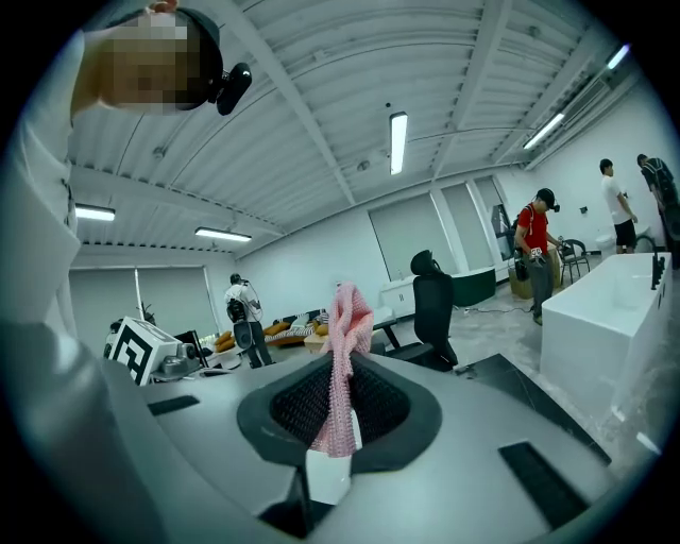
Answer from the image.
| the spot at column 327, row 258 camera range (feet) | 11.9 |
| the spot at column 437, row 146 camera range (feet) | 7.2 |
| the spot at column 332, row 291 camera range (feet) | 11.8 |
